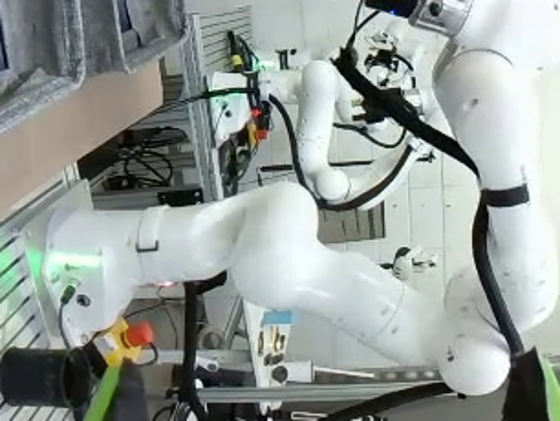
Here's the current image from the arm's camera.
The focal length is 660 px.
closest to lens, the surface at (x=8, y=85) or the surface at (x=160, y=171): the surface at (x=8, y=85)
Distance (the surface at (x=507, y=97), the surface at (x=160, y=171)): 195 centimeters
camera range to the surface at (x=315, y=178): 201 centimeters
